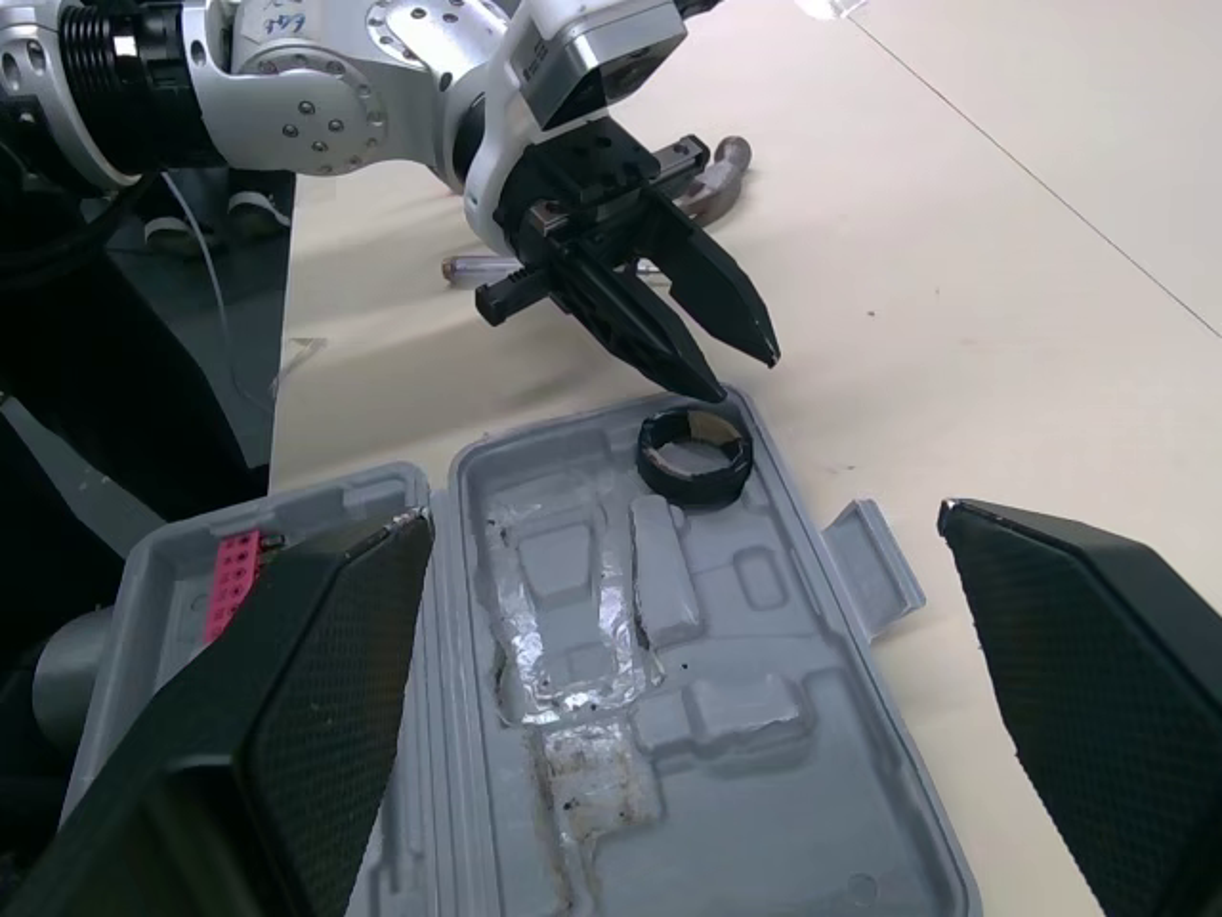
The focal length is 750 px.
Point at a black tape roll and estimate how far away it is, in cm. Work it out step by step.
Pixel: (684, 425)
Edges: (636, 458), (753, 458)
Span in the image = 753 - 636 = 117 px
Physical span: about 4.2 cm
Depth = focal length * physical span / span in the image = 750 * 4.2 / 117 = 26.9 cm
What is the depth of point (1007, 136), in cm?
42.5
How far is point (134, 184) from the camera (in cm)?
29.4
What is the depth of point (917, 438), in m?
0.292
